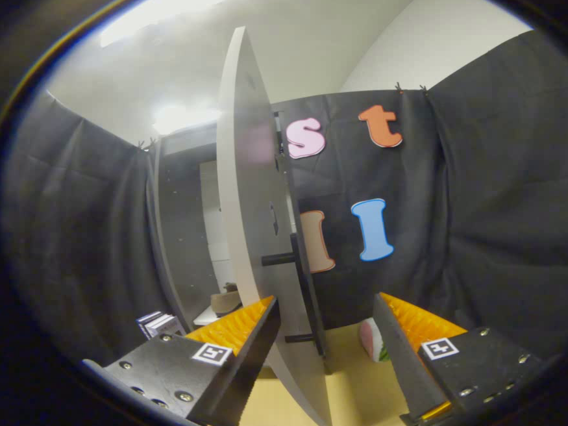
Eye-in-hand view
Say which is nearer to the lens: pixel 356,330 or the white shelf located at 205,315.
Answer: It's the white shelf located at 205,315.
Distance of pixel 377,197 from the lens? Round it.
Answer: Approximately 0.85 metres.
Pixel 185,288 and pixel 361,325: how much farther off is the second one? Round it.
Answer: Pixel 361,325 is 0.20 metres farther back.
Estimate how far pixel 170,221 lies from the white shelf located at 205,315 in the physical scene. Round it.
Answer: I'd say 0.33 metres.
